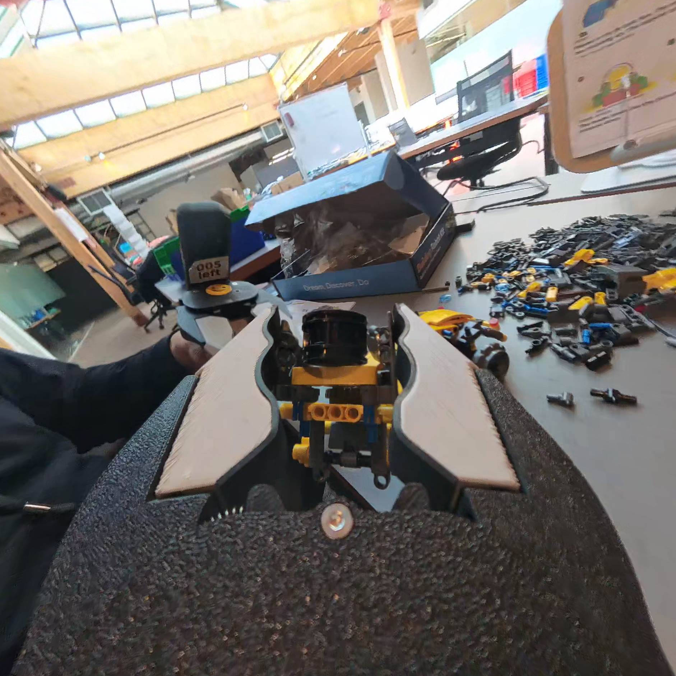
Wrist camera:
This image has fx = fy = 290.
The z-distance from the camera to point x=41, y=58 is 3.63 m.
The camera sees point x=600, y=7 at a depth of 0.38 m.
Comparing how far the stand at x=559, y=106 and the black wheel hub at x=333, y=338 are from the camera, the nearer is the black wheel hub.
Compared with point x=646, y=321, the open dark-blue box at x=352, y=245 is farther from the lens by 0.30 m.
The distance from the camera to point x=15, y=32 comes out to 4.06 m.
